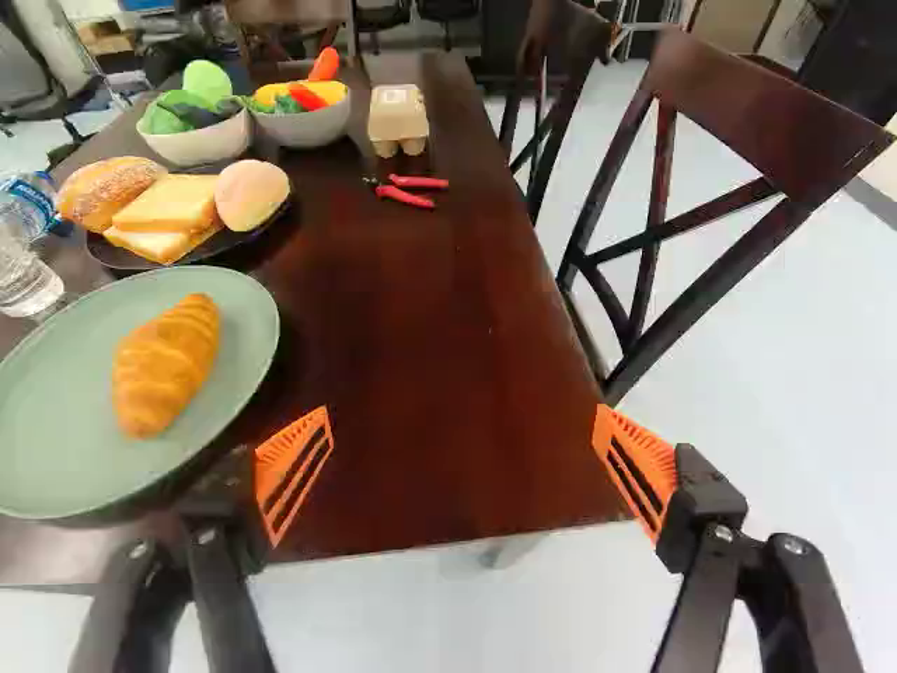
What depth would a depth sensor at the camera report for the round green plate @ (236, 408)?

about 25.5 cm

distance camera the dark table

about 31.8 cm

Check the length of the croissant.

about 11.9 cm

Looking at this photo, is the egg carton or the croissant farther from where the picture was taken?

the egg carton

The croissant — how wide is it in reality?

about 6.8 cm

